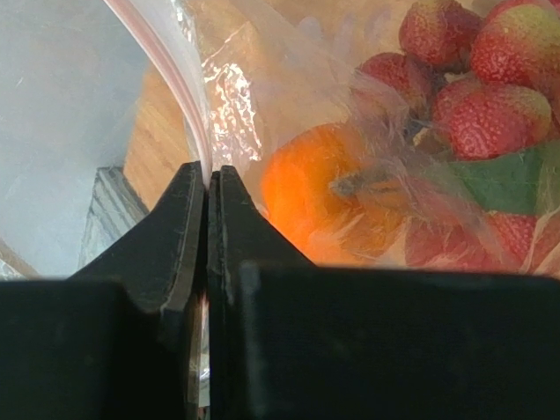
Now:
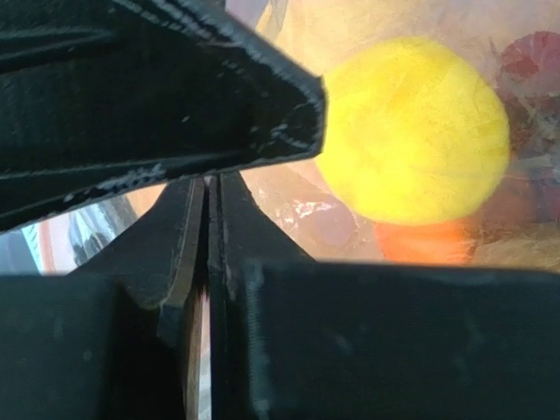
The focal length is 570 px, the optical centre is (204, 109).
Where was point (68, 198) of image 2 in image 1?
moved
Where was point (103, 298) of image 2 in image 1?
on the gripper
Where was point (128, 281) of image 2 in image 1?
on the gripper
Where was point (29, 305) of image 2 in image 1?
on the gripper
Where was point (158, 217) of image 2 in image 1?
on the gripper
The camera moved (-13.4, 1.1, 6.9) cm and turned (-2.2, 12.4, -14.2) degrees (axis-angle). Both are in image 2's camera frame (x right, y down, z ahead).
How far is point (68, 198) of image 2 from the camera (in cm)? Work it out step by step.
In image 1: it moved, so can't triangulate
Depth: about 8.4 cm
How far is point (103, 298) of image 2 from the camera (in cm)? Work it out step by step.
In image 1: it moves with the camera, so can't triangulate
Depth: about 3.8 cm
